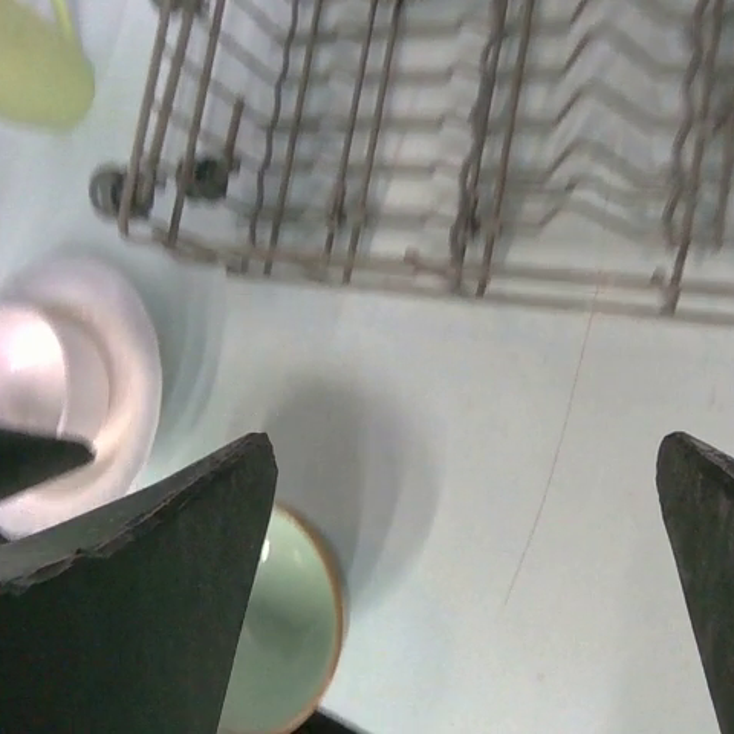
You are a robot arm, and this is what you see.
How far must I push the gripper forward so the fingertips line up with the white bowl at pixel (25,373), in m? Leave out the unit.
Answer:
0.180
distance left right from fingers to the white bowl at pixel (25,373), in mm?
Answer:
left: 280
